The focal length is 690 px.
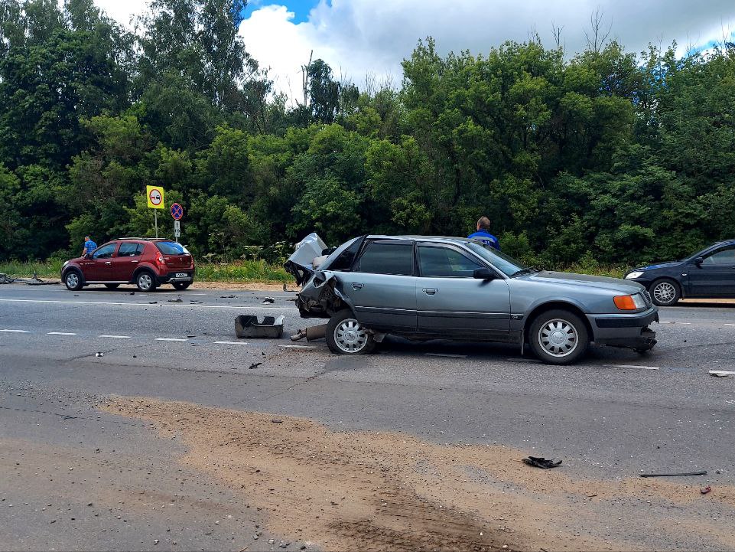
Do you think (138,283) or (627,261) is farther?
(627,261)

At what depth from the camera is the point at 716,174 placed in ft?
94.7

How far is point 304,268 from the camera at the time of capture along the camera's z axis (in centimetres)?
1050

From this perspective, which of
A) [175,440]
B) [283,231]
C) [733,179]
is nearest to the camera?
[175,440]

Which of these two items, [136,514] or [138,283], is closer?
[136,514]

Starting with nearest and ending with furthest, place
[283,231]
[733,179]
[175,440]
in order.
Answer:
[175,440], [733,179], [283,231]

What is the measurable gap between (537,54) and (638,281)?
1825 centimetres

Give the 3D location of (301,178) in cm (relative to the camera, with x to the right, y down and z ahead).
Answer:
(-348, -519, 3644)

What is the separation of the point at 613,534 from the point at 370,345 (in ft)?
19.1

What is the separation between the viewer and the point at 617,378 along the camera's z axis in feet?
26.1

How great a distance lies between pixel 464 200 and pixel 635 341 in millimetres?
24550

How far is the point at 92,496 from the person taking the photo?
476 cm

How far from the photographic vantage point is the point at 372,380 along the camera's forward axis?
8.16 meters

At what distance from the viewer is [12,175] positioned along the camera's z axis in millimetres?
45633

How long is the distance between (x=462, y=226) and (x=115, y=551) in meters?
29.3

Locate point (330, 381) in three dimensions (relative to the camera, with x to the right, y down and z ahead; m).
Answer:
(-0.44, 1.25, 8.17)

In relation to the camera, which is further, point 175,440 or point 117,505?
point 175,440

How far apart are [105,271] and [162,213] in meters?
16.5

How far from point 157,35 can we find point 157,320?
1500 inches

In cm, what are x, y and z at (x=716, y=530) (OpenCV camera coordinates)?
(207, 151, 404)

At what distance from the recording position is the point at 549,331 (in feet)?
28.8

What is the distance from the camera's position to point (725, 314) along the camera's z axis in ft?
45.4

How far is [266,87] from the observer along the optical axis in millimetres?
49854
